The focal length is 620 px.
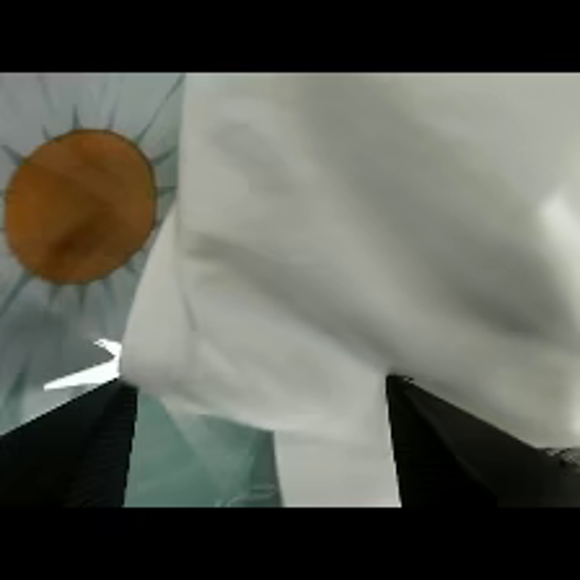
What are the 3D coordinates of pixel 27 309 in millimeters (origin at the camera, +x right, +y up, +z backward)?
(-58, -2, -149)

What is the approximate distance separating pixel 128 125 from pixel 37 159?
0.022 meters

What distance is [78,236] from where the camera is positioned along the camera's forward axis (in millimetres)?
149

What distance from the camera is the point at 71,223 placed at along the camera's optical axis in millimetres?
147

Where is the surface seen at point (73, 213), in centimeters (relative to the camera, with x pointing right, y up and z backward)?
(-4.6, 2.0, -14.6)

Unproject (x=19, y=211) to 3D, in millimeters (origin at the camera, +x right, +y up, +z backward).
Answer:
(-56, 20, -139)

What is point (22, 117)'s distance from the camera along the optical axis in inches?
5.21

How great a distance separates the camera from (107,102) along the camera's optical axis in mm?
142

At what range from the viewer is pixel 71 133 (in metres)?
0.140

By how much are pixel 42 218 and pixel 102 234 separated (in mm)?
15

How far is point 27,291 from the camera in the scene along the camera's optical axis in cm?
14.8

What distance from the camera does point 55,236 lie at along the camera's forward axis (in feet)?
0.480

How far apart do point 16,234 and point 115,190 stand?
0.025 meters

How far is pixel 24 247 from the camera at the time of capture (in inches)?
5.63

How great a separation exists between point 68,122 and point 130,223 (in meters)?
0.028

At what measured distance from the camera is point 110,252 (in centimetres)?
15.4
